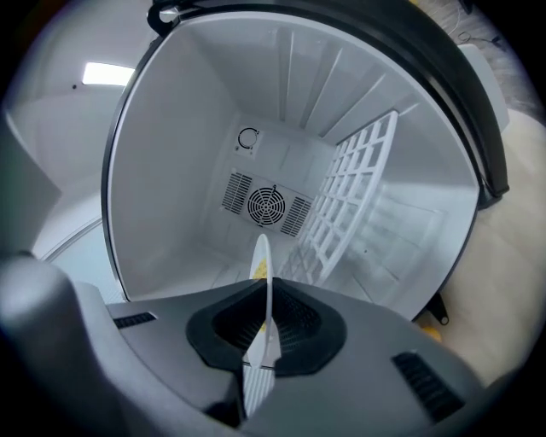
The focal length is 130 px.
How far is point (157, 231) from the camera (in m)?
0.168
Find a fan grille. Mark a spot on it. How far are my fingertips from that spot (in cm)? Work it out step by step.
Where the fingertips would meet: at (264, 277), depth ≈ 10.7 cm
Fan grille: at (266, 202), depth ≈ 27.3 cm
Ahead = object depth - fingertip depth = 27.3 - 10.7 = 16.6 cm
Right of the fingertips ≈ -0.7 cm
Down from the fingertips ≈ -8.2 cm
Straight-line distance = √(ahead² + right² + down²) = √(16.6² + (-0.7)² + (-8.2)²) = 18.5 cm
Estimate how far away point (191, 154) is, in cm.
17.4
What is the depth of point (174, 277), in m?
0.202
